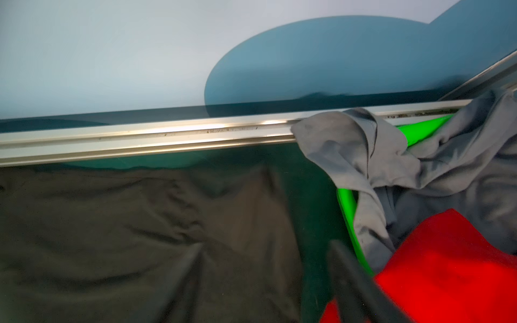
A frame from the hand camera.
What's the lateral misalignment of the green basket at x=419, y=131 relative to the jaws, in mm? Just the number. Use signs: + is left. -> -212
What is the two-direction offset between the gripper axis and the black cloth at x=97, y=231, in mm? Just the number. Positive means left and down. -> 235, 130
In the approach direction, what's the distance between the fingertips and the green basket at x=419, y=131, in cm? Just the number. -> 15.9
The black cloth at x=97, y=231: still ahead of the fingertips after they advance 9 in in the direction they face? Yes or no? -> no
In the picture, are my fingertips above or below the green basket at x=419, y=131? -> below
